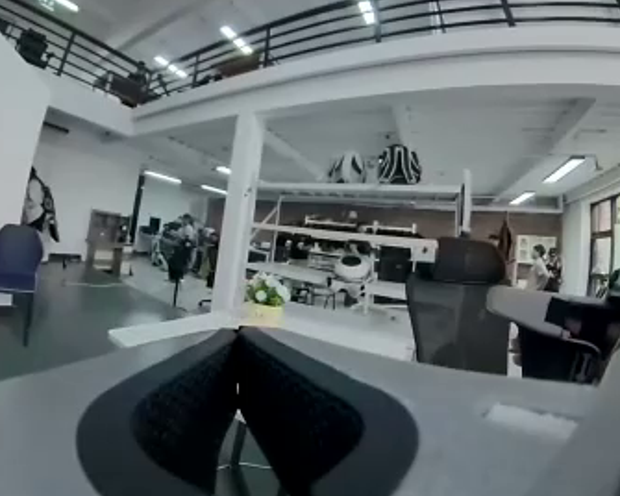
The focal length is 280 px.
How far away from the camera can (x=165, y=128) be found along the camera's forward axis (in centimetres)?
325.5

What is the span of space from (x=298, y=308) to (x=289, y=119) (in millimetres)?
2340

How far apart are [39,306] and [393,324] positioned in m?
3.465

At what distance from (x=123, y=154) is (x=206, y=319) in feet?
17.141

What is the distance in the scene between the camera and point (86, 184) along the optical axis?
3919 mm

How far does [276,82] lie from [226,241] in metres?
1.716

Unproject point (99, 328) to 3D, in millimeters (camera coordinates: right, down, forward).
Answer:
(-1868, 847, 2128)

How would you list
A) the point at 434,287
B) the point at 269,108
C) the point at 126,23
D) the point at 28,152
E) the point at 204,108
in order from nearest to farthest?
the point at 434,287 < the point at 28,152 < the point at 269,108 < the point at 204,108 < the point at 126,23

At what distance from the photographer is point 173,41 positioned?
18.565 feet

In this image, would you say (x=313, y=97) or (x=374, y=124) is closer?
(x=313, y=97)

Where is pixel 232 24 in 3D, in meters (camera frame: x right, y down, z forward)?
(-1.661, -5.422, 5.240)

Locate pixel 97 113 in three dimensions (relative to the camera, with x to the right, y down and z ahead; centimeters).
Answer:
(-306.0, -188.4, 296.0)

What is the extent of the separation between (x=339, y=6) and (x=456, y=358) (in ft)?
10.912

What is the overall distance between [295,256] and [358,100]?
161.98 inches

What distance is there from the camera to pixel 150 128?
11.138ft

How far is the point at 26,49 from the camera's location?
2090 mm

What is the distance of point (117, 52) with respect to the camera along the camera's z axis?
3029mm

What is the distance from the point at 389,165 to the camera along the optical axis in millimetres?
2267

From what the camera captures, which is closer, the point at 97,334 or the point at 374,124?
the point at 97,334

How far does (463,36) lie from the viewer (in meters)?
1.773

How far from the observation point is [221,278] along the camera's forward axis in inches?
108.96

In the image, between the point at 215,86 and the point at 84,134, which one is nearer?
the point at 215,86

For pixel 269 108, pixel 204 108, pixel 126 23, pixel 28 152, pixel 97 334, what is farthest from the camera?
pixel 126 23
